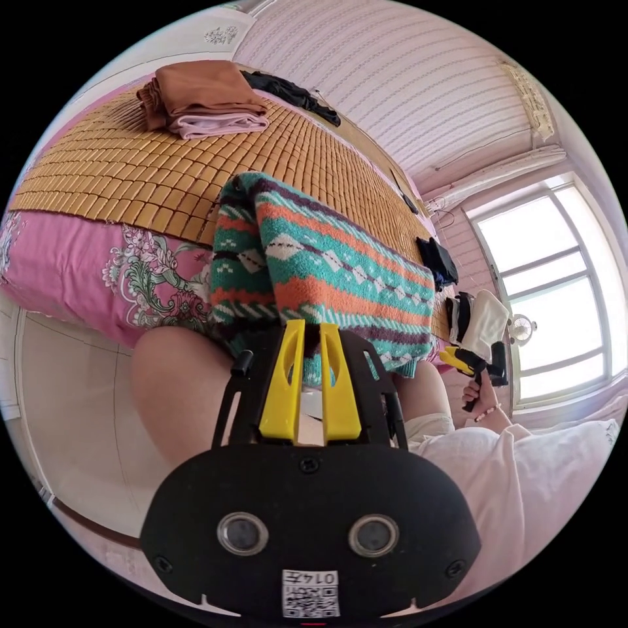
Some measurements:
At what distance from the camera does the surface at (278, 333) appear?
=> 11cm
depth of the surface at (339, 167)
=> 46cm
I'm wondering how far the surface at (197, 329) is from the surface at (258, 297).
=> 8cm
Can you estimate how far the surface at (339, 167) is from the surface at (273, 389)?
=> 65cm
Distance of the surface at (417, 222) from the lens?
=> 87cm
Could you estimate how far the surface at (466, 279) is from the camera?
=> 133cm
